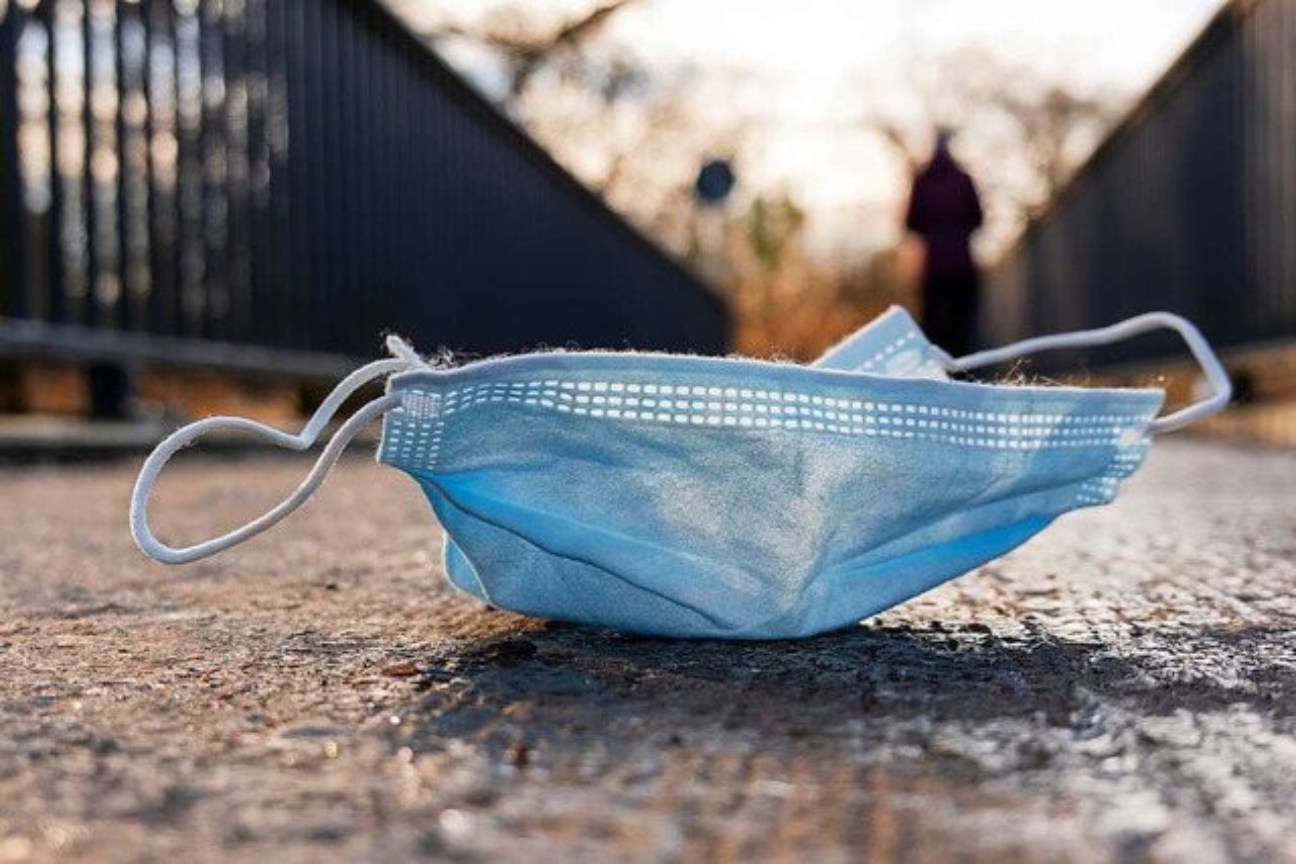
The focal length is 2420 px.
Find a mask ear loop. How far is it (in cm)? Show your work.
Position in the image: (1118, 336)
Edges: (946, 355), (1228, 375)
Apparent size = √((1228 − 946)² + (375 − 355)²) = 283 px
Actual size ≈ 6.8 cm
Distance = focal length × actual size / apparent size = 2420 × 6.8 / 283 = 58.1 cm
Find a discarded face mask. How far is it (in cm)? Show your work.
Position in the image: (732, 470)
Edges: (132, 502), (1226, 397)
Apparent size = √((1226 − 132)² + (502 − 397)²) = 1099 px
Actual size ≈ 23.9 cm
Distance = focal length × actual size / apparent size = 2420 × 23.9 / 1099 = 52.6 cm
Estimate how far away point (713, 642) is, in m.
0.54
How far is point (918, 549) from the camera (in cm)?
55.3
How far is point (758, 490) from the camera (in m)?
0.53
